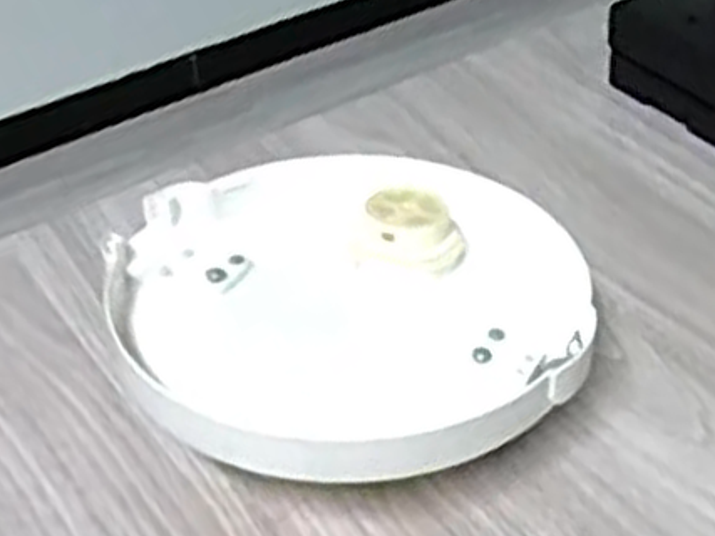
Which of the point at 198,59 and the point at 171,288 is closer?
the point at 171,288

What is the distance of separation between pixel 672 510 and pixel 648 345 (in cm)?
9.5

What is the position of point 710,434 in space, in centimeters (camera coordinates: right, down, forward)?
(15.3, 7.2, 53.8)

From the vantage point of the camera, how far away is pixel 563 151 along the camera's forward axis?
2.316ft

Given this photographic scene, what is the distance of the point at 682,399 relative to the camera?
55.4 centimetres

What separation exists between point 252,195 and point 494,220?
0.119 meters

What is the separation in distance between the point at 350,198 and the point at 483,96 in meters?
0.176

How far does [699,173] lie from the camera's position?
0.686 metres

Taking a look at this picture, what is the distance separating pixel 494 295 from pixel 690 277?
5.01 inches

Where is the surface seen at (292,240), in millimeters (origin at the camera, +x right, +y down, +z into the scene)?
(-30, -13, 592)

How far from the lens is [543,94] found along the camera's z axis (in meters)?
0.734

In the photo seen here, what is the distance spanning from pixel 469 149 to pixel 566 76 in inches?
3.40

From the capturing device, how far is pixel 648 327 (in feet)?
1.935

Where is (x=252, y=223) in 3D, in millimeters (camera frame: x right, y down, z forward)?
(-50, -21, 604)

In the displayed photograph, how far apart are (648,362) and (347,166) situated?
0.557 feet

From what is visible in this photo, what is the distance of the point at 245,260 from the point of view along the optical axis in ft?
1.912

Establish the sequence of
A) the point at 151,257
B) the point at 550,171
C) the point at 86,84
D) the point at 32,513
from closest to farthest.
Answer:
1. the point at 32,513
2. the point at 151,257
3. the point at 550,171
4. the point at 86,84

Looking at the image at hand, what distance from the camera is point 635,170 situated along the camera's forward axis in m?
0.685

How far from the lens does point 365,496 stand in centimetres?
51.3

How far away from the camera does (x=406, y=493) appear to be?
513mm

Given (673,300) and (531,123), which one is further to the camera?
(531,123)

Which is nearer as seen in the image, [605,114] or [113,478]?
[113,478]

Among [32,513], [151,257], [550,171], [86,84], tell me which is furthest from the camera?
[86,84]
